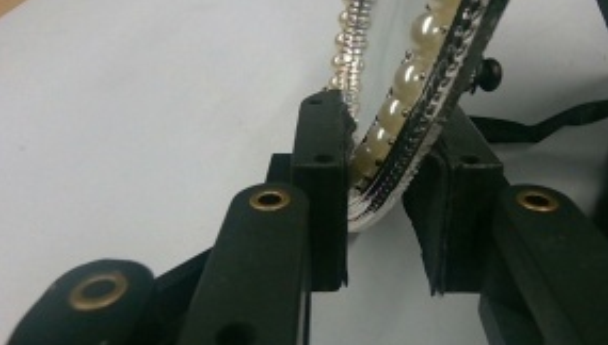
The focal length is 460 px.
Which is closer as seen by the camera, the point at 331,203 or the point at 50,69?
the point at 331,203

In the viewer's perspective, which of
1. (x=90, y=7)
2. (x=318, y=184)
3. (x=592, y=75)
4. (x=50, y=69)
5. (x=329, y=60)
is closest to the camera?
(x=318, y=184)

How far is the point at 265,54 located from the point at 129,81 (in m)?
0.071

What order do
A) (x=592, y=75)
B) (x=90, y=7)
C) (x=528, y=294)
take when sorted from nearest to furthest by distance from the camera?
(x=528, y=294)
(x=592, y=75)
(x=90, y=7)

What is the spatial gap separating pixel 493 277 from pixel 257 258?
42 mm

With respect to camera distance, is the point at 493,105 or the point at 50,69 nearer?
the point at 493,105

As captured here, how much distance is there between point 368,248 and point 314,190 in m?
0.073

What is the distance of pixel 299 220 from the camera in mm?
72

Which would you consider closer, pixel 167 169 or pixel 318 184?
pixel 318 184

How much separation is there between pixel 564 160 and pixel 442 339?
2.91 inches

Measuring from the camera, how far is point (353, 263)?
0.485 feet

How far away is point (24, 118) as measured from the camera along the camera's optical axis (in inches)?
9.44

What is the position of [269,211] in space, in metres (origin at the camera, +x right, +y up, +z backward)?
(-0.005, -0.006, -0.074)

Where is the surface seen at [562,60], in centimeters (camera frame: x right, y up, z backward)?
(10.4, 4.5, -17.6)

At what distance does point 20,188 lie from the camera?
20.8 cm

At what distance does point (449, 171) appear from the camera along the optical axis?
0.079m

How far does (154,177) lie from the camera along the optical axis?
192 mm

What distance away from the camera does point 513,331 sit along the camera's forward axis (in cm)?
7.2

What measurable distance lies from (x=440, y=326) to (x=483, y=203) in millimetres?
63

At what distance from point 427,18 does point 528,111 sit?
0.112 meters

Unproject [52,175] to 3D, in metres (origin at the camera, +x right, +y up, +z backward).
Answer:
(-0.107, -0.001, -0.208)

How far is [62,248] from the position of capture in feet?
0.596

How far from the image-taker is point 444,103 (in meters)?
0.077
